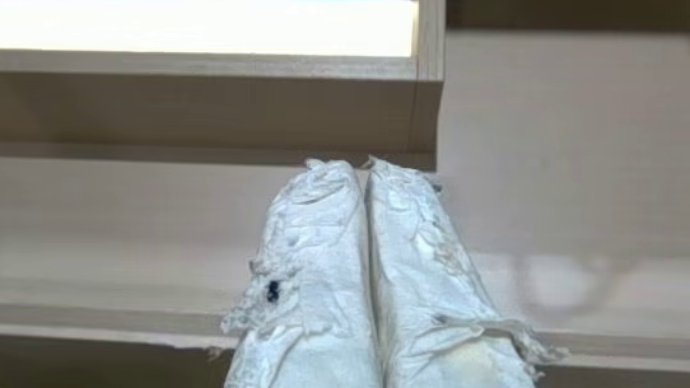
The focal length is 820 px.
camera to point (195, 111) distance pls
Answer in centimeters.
59.0 cm.
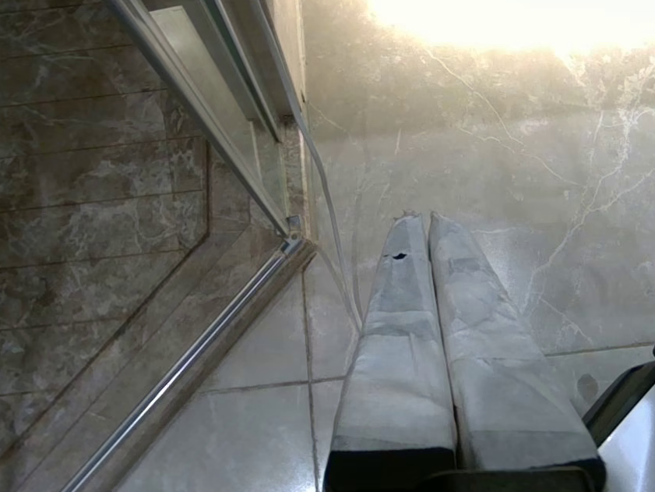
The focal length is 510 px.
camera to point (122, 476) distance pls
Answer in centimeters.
59.9 cm.
